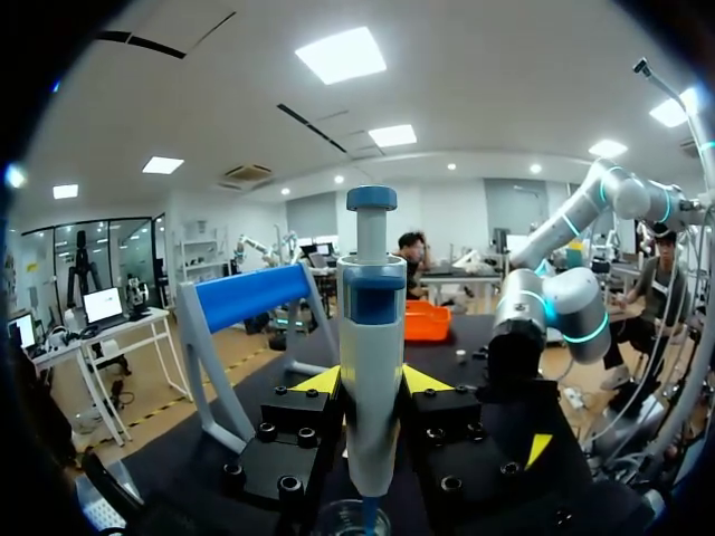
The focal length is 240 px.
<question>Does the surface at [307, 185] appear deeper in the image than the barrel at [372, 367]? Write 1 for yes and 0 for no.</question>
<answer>1</answer>
